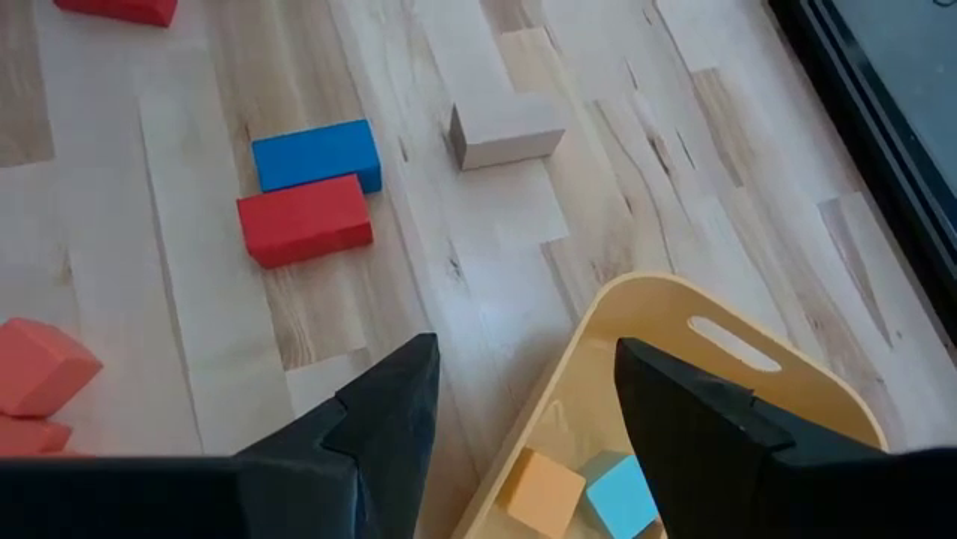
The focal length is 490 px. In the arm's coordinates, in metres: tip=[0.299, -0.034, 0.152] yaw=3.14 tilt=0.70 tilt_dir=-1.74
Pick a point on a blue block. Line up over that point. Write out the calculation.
Blue block: pixel (310, 156)
Where the gripper would land: (464, 402)
Offset right in the picture: about -0.085 m
Offset up in the picture: about 0.119 m
Picture right, in the arm's axes = (cos(yaw), sin(yaw)) = (cos(3.14), sin(3.14)) = (-1.000, 0.002)
Picture up, in the arm's axes = (-sin(yaw), cos(yaw)) = (-0.002, -1.000)
Move = offset right * picture right + offset up * picture up = -0.085 * (-1.000, 0.002) + 0.119 * (-0.002, -1.000) = (0.085, -0.119) m
Target = tip + move = (0.299, -0.034) + (0.085, -0.119) = (0.384, -0.153) m
Distance to move = sqrt(0.085^2 + (-0.119)^2) = 0.146 m
Lined up to begin with (within 0.02 m)? 0.146 >= 0.02, so no
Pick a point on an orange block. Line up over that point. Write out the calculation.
Orange block: pixel (48, 366)
Where the gripper would land: (464, 402)
Offset right in the picture: about -0.182 m
Offset up in the picture: about 0.010 m
Picture right, in the arm's axes = (cos(yaw), sin(yaw)) = (cos(3.14), sin(3.14)) = (-1.000, 0.002)
Picture up, in the arm's axes = (-sin(yaw), cos(yaw)) = (-0.002, -1.000)
Move = offset right * picture right + offset up * picture up = -0.182 * (-1.000, 0.002) + 0.010 * (-0.002, -1.000) = (0.182, -0.010) m
Target = tip + move = (0.299, -0.034) + (0.182, -0.010) = (0.481, -0.044) m
Distance to move = sqrt(0.182^2 + (-0.010)^2) = 0.182 m
Lined up to begin with (within 0.02 m)? 0.182 >= 0.02, so no
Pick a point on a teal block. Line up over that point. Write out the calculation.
Teal block: pixel (619, 499)
Where the gripper would land: (464, 402)
Offset right in the picture: about 0.070 m
Offset up in the picture: about -0.045 m
Picture right, in the arm's axes = (cos(yaw), sin(yaw)) = (cos(3.14), sin(3.14)) = (-1.000, 0.002)
Picture up, in the arm's axes = (-sin(yaw), cos(yaw)) = (-0.002, -1.000)
Move = offset right * picture right + offset up * picture up = 0.070 * (-1.000, 0.002) + (-0.045) * (-0.002, -1.000) = (-0.070, 0.045) m
Target = tip + move = (0.299, -0.034) + (-0.070, 0.045) = (0.229, 0.011) m
Distance to move = sqrt((-0.070)^2 + 0.045^2) = 0.083 m
Lined up to begin with (within 0.02 m)? 0.083 >= 0.02, so no
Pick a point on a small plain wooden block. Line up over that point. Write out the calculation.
Small plain wooden block: pixel (506, 132)
Where the gripper would land: (464, 402)
Offset right in the picture: about 0.018 m
Offset up in the picture: about 0.144 m
Picture right, in the arm's axes = (cos(yaw), sin(yaw)) = (cos(3.14), sin(3.14)) = (-1.000, 0.002)
Picture up, in the arm's axes = (-sin(yaw), cos(yaw)) = (-0.002, -1.000)
Move = offset right * picture right + offset up * picture up = 0.018 * (-1.000, 0.002) + 0.144 * (-0.002, -1.000) = (-0.018, -0.144) m
Target = tip + move = (0.299, -0.034) + (-0.018, -0.144) = (0.281, -0.178) m
Distance to move = sqrt((-0.018)^2 + (-0.144)^2) = 0.145 m
Lined up to begin with (within 0.02 m)? 0.145 >= 0.02, so no
